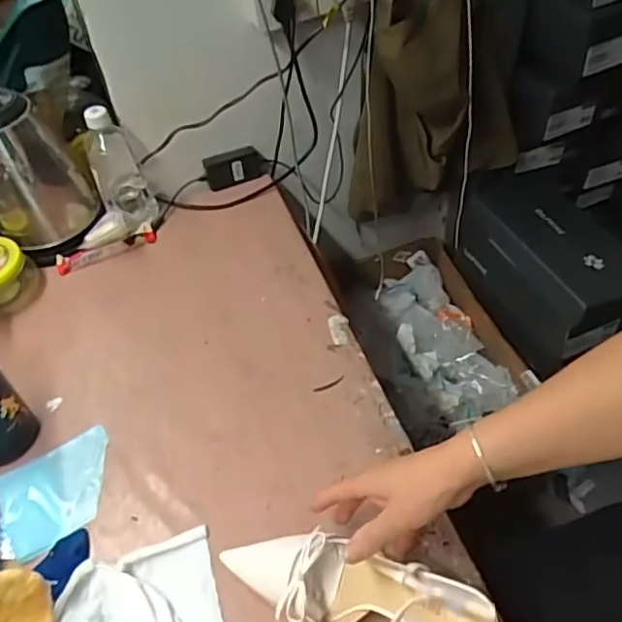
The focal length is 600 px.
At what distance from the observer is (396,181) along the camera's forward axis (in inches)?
40.51

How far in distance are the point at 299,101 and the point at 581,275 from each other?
502 millimetres

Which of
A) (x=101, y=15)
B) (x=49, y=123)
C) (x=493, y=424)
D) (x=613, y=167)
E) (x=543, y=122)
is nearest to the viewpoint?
(x=493, y=424)

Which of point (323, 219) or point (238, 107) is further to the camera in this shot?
point (323, 219)

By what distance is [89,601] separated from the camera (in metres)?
0.547

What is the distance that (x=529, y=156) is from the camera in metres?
1.081

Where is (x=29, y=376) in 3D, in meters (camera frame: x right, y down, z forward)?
(-0.345, 0.080, 0.734)

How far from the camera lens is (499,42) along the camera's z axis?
0.932 metres

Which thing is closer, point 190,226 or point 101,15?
point 101,15

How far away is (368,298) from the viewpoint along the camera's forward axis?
3.793 feet

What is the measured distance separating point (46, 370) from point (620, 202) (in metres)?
1.169

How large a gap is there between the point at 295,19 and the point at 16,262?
498 mm

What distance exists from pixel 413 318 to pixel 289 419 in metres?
0.529

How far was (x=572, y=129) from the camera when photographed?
104.8 centimetres

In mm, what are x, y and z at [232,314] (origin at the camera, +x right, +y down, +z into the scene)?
(-102, 4, 776)

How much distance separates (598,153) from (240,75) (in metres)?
0.719

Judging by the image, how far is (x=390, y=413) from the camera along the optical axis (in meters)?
0.670

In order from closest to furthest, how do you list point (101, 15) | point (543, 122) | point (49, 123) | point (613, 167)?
point (101, 15) → point (49, 123) → point (543, 122) → point (613, 167)

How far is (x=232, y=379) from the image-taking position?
2.363 feet

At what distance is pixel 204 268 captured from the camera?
835mm

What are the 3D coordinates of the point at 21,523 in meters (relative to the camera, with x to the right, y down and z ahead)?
(-0.297, 0.218, 0.615)

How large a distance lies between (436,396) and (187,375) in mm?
478
